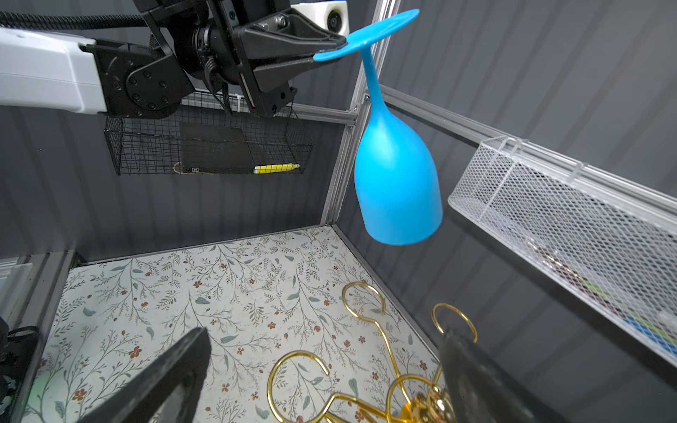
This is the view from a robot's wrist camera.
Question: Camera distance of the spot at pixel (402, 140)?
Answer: The depth is 19.8 centimeters.

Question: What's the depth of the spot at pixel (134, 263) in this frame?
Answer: Somewhere near 57.8 centimeters.

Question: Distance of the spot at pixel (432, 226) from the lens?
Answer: Close to 22.2 centimeters.

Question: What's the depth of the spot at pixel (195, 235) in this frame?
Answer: Estimated at 70.9 centimeters.

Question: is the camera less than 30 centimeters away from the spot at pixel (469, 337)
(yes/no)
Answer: No

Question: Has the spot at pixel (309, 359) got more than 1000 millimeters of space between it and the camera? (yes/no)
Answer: No

